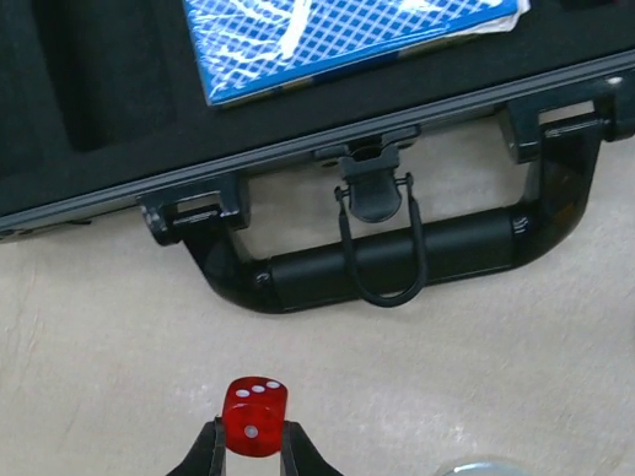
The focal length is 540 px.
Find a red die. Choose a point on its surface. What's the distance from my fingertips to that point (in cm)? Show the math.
Where the fingertips would meet: pixel (255, 432), depth ~ 14.6 cm
Red die: pixel (256, 398), depth ~ 15.1 cm
Ahead = object depth - fingertip depth = 15.1 - 14.6 = 0.5 cm
Right of the fingertips ~ 0.0 cm
Down from the fingertips ~ -0.9 cm
Distance = sqrt(ahead**2 + right**2 + down**2) = sqrt(0.5**2 + 0.0**2 + (-0.9)**2) = 1.0 cm
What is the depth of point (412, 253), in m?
0.194
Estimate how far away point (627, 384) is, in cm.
20.9
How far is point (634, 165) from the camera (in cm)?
19.7
